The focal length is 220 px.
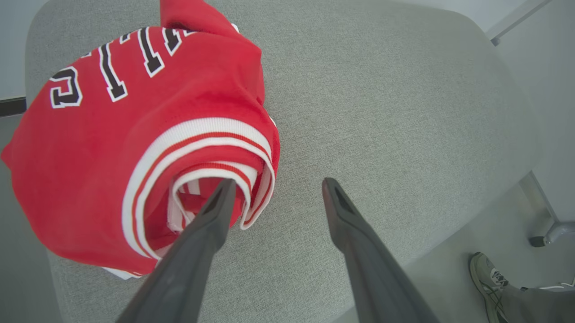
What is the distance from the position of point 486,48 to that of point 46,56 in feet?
2.445

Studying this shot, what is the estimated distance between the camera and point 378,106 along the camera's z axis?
0.310 meters

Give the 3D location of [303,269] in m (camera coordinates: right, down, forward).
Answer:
(0.014, 0.091, 0.215)

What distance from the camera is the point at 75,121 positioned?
11.9 centimetres

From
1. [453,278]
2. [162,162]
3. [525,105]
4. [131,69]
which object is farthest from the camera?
[453,278]

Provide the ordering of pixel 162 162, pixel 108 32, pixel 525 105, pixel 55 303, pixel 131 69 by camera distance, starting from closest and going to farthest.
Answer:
1. pixel 162 162
2. pixel 131 69
3. pixel 55 303
4. pixel 108 32
5. pixel 525 105

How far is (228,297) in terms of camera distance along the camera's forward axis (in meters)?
0.195

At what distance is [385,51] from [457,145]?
0.186 metres

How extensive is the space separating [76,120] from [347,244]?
15.5 cm

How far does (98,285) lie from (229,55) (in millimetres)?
216

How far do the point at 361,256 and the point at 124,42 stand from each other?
0.177 meters

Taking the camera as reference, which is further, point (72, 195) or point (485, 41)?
point (485, 41)

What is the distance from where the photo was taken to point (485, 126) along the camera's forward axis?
14.96 inches

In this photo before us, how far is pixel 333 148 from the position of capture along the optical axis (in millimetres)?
264

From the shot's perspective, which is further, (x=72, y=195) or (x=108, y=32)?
(x=108, y=32)

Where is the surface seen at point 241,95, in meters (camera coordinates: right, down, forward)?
(-0.025, -0.044, 0.120)

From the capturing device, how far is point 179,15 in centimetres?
13.3

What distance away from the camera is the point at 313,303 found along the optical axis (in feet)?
0.702

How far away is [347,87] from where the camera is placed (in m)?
0.302

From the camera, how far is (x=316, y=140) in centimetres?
26.1

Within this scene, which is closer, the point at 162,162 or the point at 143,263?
the point at 162,162

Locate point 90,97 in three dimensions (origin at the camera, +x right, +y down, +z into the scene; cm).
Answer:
(-11.3, -4.5, 12.1)

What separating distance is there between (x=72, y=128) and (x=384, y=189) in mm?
283
